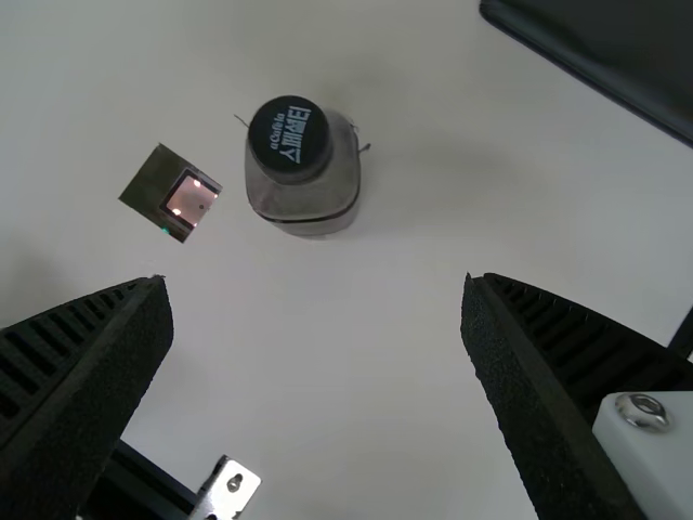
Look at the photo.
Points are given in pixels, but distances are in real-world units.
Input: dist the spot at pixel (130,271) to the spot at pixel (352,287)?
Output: About 7.5 inches apart.
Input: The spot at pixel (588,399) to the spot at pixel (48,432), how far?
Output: The distance is about 3.4 inches.
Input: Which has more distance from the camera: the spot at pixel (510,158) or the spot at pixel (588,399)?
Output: Probably the spot at pixel (510,158).
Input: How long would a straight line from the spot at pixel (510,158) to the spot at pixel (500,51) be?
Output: Just about 3.8 inches.
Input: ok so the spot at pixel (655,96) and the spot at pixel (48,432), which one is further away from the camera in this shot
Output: I'd go with the spot at pixel (655,96).
